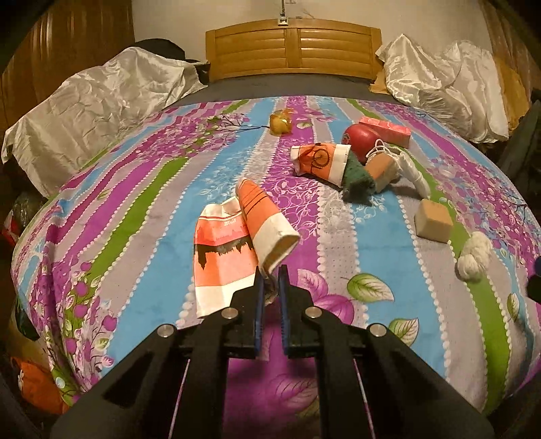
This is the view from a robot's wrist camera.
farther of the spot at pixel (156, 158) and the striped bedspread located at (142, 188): The spot at pixel (156, 158)
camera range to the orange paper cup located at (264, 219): 109 millimeters
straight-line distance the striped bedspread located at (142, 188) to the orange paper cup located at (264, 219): 308 millimeters
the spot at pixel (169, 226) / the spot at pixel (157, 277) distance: 75 millimeters
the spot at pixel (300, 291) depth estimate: 94 millimeters
